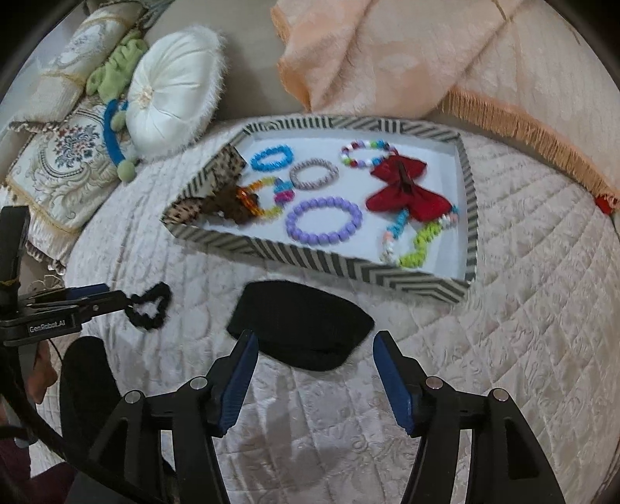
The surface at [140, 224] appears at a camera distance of 0.33 m.
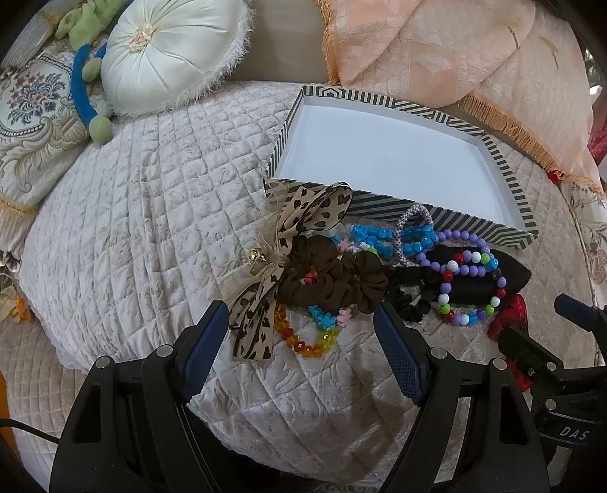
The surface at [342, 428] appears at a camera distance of 0.13 m.
